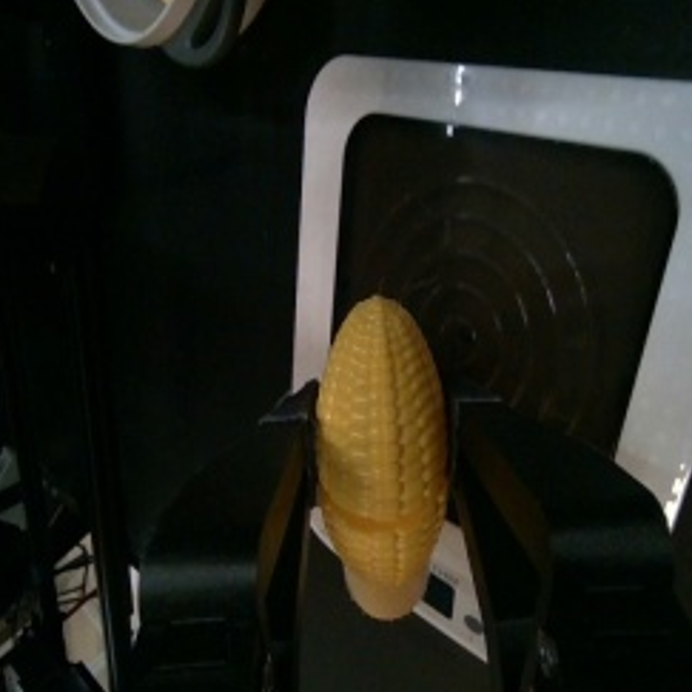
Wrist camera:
between pixel (368, 64) and pixel (308, 676) which is further from camera
Reply in plain English.
Between pixel (308, 676) and pixel (368, 64), the one that lies farther from the camera is pixel (308, 676).
please estimate depth for the white stove @ (630, 209)
In millimeters, please. Reply in plain English.
The distance from the camera to the white stove @ (630, 209) is 129 mm.
How far off is pixel (101, 525) from whoever took this picture, in millimeters? Reply in plain English.
The distance between the lens and pixel (101, 525) is 354 mm.
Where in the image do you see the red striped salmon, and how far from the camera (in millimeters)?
I can't see the red striped salmon here.
Can you see the yellow corn? Write 1 for yes and 0 for no.
1
